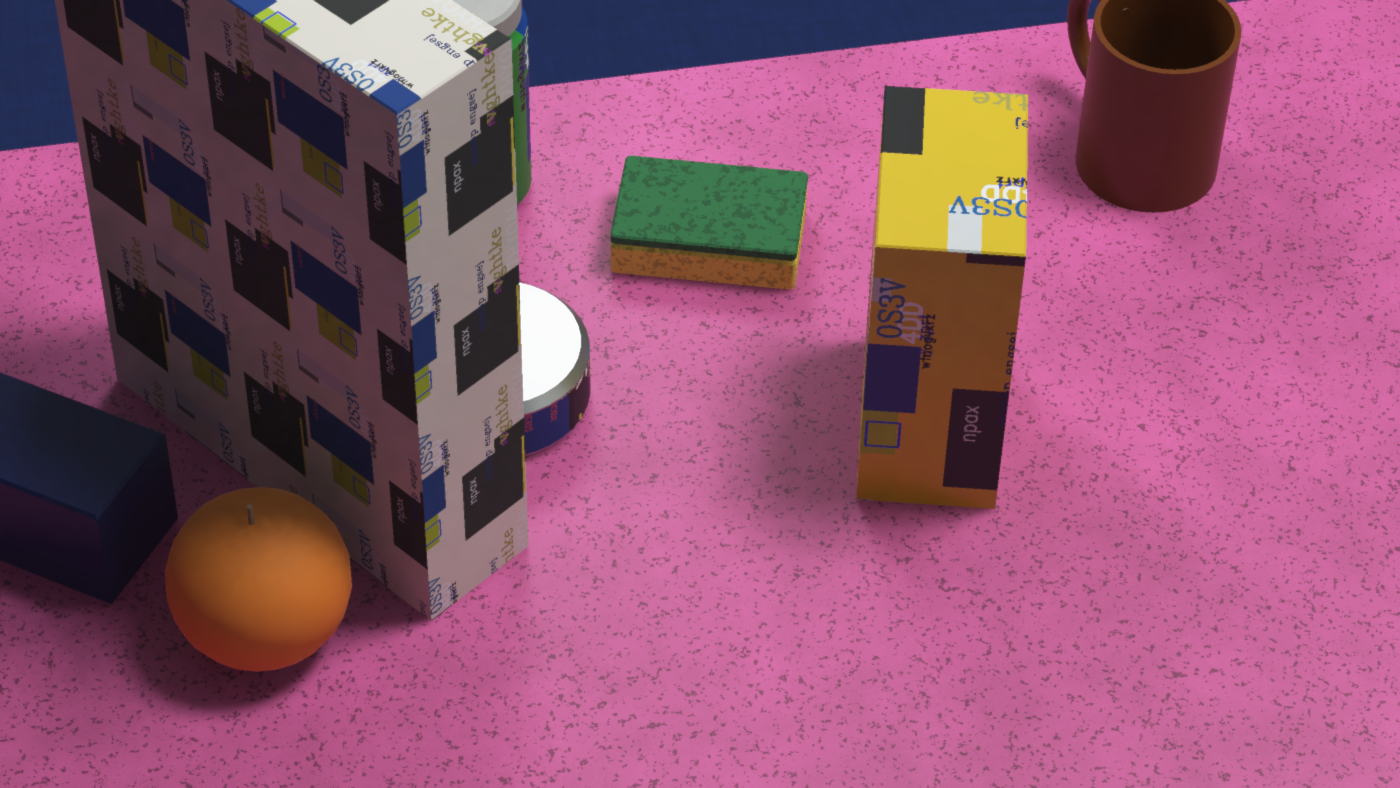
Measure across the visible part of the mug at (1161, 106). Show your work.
Actual size: about 6.8 cm
Edges: (1082, 106), (1228, 106)
Apparent size = 1228 - 1082 = 146 px
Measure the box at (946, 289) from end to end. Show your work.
Actual size: about 18.2 cm
Edges: (930, 504), (961, 90)
Apparent size = sqrt((961 - 930)^2 + (504 - 90)^2) = 415 px
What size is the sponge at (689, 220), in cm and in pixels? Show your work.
Actual size: about 8.8 cm
Edges: (614, 213), (802, 231)
Apparent size = sqrt((802 - 614)^2 + (231 - 213)^2) = 189 px
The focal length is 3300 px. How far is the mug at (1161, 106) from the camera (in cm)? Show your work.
Distance from the camera = focal length * actual size / apparent size = 3300 * 6.8 / 146 = 153.7 cm
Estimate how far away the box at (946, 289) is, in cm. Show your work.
Distance from the camera = focal length * actual size / apparent size = 3300 * 18.2 / 415 = 144.7 cm
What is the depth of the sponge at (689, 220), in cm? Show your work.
Distance from the camera = focal length * actual size / apparent size = 3300 * 8.8 / 189 = 153.7 cm
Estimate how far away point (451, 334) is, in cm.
129.1
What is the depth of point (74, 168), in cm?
158.5
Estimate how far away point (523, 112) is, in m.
1.530
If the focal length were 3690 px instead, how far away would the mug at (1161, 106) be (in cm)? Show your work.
Distance from the camera = focal length * actual size / apparent size = 3690 * 6.8 / 146 = 171.9 cm
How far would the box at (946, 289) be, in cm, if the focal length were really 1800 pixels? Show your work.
Distance from the camera = focal length * actual size / apparent size = 1800 * 18.2 / 415 = 78.9 cm
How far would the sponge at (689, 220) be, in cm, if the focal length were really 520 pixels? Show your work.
Distance from the camera = focal length * actual size / apparent size = 520 * 8.8 / 189 = 24.2 cm
